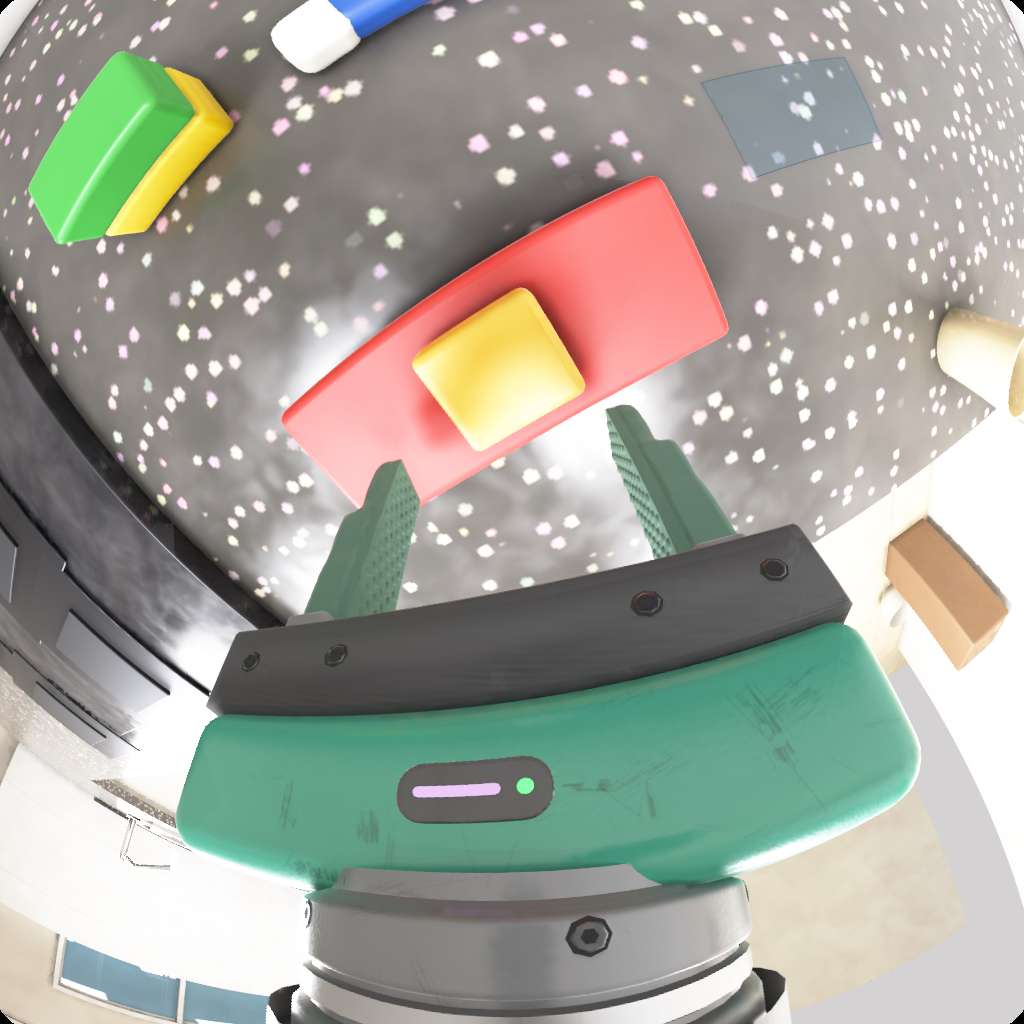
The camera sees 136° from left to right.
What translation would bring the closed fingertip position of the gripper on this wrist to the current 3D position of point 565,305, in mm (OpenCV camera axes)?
(22, -58, -2)

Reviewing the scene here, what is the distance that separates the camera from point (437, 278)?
7.10 inches

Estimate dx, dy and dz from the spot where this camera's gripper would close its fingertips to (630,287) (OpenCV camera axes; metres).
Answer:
(0.047, -0.066, -0.006)

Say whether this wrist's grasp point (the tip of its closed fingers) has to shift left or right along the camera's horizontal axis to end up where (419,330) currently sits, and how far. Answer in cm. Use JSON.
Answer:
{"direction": "left", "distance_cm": 3.4}

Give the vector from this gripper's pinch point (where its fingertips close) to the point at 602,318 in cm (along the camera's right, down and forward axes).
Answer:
(3.7, -5.5, 0.1)

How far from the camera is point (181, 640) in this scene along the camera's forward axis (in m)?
0.290

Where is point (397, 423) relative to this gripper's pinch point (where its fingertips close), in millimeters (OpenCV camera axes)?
(-46, -17, 22)

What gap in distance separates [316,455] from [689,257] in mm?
178

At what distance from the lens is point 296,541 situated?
0.262 m

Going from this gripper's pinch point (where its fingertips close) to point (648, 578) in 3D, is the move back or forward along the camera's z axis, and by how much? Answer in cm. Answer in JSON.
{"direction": "back", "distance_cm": 8.9}

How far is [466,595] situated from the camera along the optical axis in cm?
29.5

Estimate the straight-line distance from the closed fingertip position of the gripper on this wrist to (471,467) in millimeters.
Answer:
39

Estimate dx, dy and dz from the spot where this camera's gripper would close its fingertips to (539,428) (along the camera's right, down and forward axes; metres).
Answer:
(0.013, -0.015, 0.027)

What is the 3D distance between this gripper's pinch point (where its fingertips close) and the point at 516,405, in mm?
19

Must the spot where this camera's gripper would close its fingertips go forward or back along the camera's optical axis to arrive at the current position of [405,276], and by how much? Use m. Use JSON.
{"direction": "forward", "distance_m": 0.027}

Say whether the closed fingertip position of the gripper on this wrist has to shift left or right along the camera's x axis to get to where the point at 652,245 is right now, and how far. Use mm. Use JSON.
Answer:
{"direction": "right", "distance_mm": 55}

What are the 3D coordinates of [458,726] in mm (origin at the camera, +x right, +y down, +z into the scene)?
(-7, 27, 50)

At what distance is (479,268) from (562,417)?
2.74 inches

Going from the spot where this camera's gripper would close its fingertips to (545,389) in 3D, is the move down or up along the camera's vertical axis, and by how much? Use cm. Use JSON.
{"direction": "up", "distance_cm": 2.4}

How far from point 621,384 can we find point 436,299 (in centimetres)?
8.1
